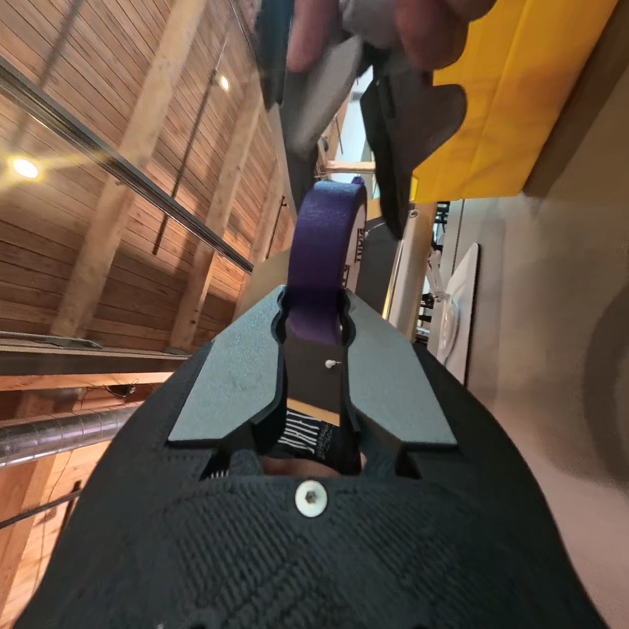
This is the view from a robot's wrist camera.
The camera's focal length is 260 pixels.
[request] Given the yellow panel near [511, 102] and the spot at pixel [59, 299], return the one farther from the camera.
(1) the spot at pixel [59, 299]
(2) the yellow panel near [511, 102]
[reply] 1
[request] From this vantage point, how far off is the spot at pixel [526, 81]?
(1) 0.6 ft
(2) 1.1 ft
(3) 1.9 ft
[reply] 1
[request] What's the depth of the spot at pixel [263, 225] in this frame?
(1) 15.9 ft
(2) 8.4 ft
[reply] 1
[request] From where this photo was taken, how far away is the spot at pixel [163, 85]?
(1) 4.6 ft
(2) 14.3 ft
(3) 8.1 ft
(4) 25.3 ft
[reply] 3
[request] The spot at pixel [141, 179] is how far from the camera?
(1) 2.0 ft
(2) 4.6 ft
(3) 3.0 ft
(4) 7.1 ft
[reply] 4
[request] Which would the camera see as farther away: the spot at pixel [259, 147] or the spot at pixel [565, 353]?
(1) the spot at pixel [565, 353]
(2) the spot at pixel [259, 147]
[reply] 2
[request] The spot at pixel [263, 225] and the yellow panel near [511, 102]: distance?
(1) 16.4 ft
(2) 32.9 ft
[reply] 1
